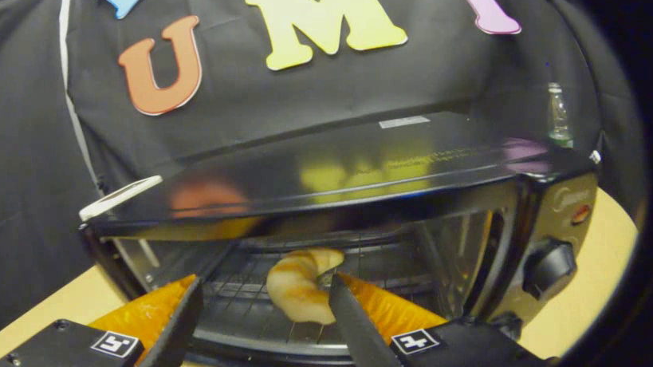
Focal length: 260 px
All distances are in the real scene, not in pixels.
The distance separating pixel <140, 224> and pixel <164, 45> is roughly 689 millimeters.
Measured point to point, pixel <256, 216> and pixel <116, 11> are 1003 millimeters apart.
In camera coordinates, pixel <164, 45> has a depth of 506 millimeters.
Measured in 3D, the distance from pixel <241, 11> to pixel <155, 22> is 285 millimeters.
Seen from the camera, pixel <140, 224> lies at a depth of 115 millimeters.
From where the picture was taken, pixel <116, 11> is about 450 millimeters away.
